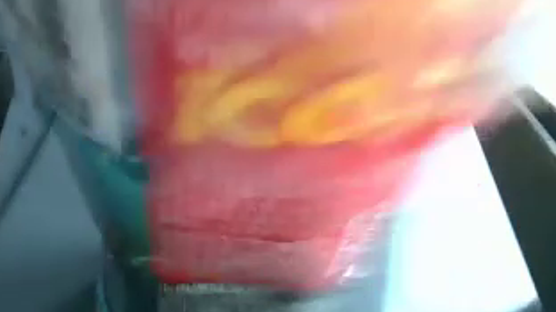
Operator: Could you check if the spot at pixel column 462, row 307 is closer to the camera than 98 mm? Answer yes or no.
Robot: no
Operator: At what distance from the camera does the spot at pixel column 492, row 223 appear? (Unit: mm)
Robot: Estimated at 266 mm.
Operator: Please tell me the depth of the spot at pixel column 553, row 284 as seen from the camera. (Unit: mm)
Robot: It's 106 mm away.
